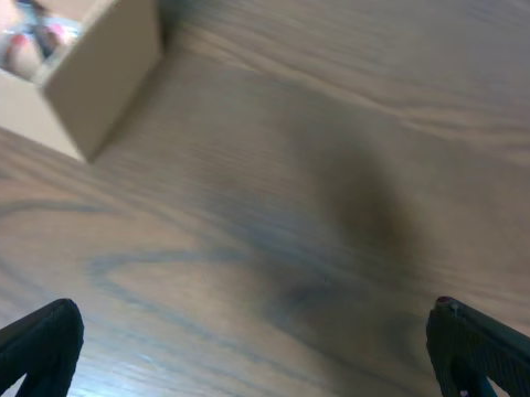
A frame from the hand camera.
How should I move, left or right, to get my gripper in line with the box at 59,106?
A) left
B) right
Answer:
A) left
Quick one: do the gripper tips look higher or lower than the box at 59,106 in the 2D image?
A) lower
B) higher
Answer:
A) lower
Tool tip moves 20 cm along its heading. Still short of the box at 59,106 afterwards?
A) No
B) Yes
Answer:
A) No
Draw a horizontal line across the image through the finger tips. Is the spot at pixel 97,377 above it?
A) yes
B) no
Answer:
B) no
